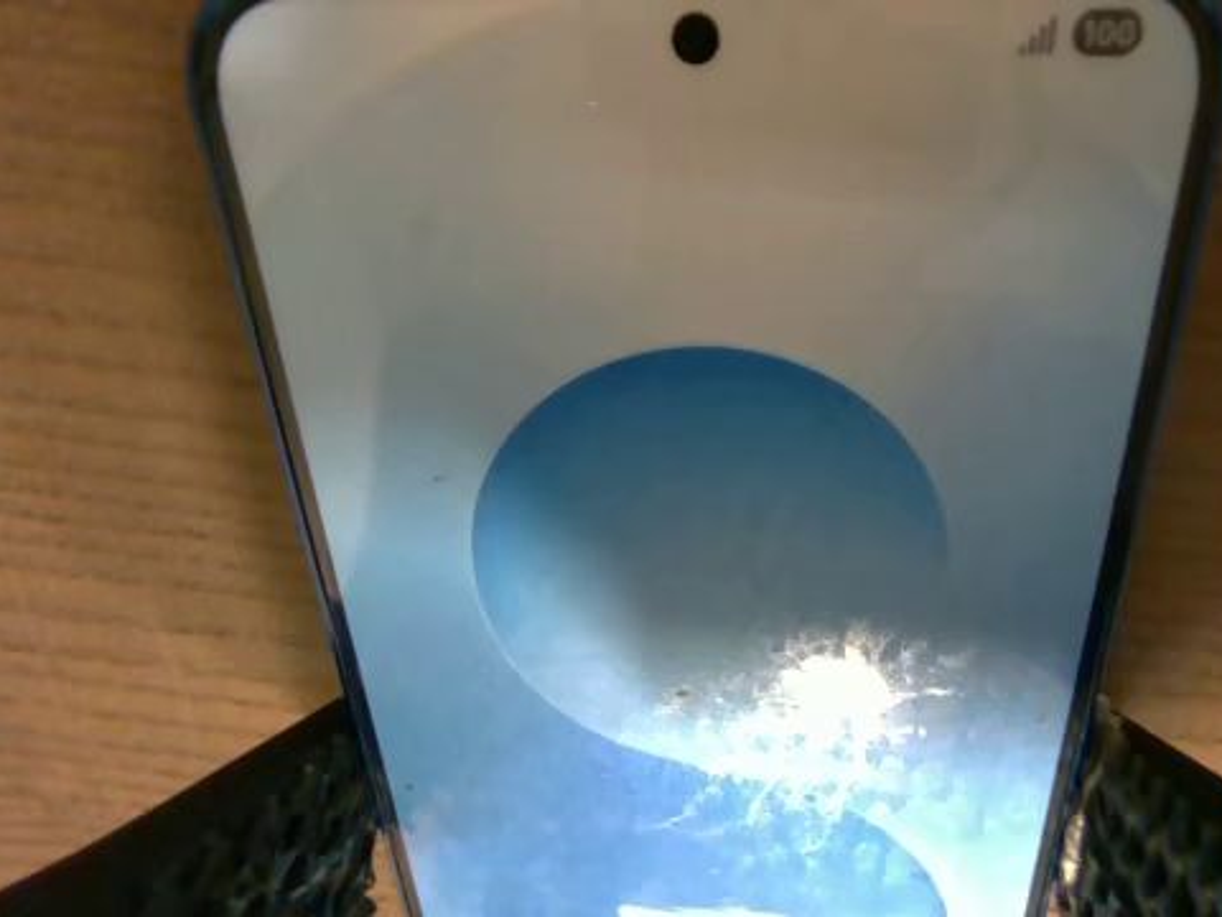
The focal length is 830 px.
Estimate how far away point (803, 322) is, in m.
0.07
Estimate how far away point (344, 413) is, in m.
0.07
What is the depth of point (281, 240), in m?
0.06
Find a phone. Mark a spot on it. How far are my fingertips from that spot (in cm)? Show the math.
Where the fingertips would meet: pixel (721, 752), depth ≈ 9.5 cm
Phone: pixel (714, 268), depth ≈ 6.3 cm
Forward = object depth - fingertip depth = 6.3 - 9.5 = -3.2 cm
Right of the fingertips ≈ 0.0 cm
Down from the fingertips ≈ -4.8 cm
Distance = sqrt(forward^2 + right^2 + down^2) = sqrt((-3.2)^2 + 0.0^2 + (-4.8)^2) = 5.8 cm
